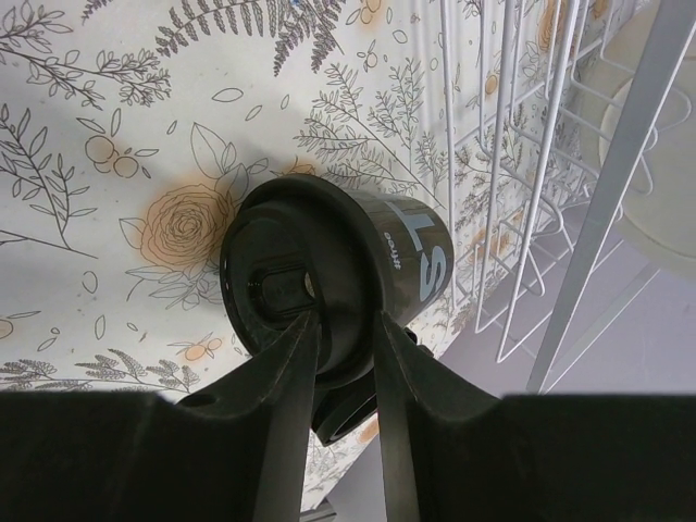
The camera is separated from the point at (668,61) by twelve centimetres.
From the viewpoint of this photo, the point at (16,59) is twelve centimetres away.
Going straight from the point at (41,151) to the black lidded takeout coffee cup at pixel (326,272) covers ten centimetres.
From the viewpoint of this photo, the black lidded takeout coffee cup at pixel (326,272) is fifteen centimetres away.
Comparing how far the point at (476,358) and the point at (88,83) are from the camera, the farther is the point at (476,358).
Taking depth into account, the point at (88,83) and the point at (16,59) are two centimetres apart.
